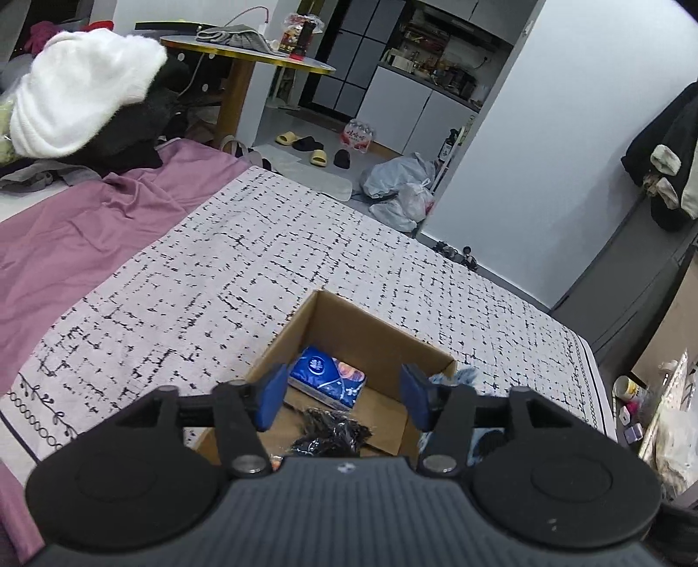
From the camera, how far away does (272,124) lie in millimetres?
2271

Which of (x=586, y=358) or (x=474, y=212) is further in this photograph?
(x=474, y=212)

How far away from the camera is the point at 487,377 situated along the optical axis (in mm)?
452

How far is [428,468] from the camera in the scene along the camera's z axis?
0.06 meters

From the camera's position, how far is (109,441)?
55 mm

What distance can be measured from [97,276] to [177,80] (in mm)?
448

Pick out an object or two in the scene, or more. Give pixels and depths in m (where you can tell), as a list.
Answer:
- round yellow-edged table (244, 52): 0.570 m
- blue tissue pack (327, 381): 0.313 m
- open cardboard box (383, 336): 0.309 m
- purple sheet (87, 210): 0.394 m
- white fluffy garment (82, 91)

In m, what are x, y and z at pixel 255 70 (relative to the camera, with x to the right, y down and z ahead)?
(-0.458, -1.140, 1.346)

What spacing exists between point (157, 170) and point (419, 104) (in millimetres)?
2341

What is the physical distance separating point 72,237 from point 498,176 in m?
1.57

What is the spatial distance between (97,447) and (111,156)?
0.65m

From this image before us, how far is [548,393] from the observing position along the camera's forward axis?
48.0 cm

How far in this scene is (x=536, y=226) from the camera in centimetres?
140.7

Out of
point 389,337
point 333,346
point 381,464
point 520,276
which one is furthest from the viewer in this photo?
point 520,276

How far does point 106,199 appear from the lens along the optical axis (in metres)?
0.42

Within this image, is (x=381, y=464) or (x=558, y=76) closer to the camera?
(x=381, y=464)

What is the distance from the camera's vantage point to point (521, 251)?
1511 mm

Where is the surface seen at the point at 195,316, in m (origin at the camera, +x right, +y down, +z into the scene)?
(-0.167, 0.028, 0.336)
